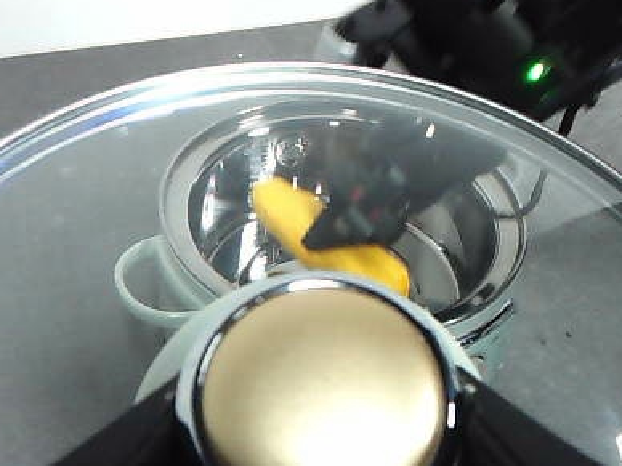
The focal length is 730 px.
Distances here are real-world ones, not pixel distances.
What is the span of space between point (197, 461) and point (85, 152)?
0.436 feet

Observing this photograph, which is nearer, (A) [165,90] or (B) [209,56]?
(A) [165,90]

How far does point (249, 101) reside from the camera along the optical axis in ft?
0.768

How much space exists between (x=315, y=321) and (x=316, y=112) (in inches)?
5.63

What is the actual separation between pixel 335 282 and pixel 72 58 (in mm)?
770

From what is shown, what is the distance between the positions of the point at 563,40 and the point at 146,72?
54.9 cm

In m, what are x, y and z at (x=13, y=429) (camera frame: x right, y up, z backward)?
(-0.194, -0.129, -0.477)

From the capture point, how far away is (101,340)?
1.764 ft

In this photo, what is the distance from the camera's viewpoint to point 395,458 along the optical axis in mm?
102

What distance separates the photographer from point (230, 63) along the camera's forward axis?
0.830m

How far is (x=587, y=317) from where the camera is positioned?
0.590 m

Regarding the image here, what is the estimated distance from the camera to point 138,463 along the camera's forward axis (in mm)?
96

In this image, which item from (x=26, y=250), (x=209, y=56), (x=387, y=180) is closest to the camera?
(x=387, y=180)

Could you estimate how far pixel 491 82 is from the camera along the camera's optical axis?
0.361 m

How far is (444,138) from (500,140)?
0.066ft

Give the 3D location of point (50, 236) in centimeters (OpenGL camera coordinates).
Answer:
(-21.0, -0.3, -59.2)

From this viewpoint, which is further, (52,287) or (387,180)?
(52,287)

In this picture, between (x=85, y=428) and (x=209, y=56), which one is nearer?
(x=85, y=428)

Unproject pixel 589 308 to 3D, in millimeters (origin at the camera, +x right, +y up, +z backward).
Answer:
(229, -62, -598)

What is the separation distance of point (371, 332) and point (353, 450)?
18mm

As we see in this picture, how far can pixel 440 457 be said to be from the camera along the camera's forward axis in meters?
0.104

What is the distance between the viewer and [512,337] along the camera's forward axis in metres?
0.569

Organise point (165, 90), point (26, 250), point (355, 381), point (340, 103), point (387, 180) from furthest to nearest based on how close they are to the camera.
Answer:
point (26, 250) → point (387, 180) → point (340, 103) → point (165, 90) → point (355, 381)
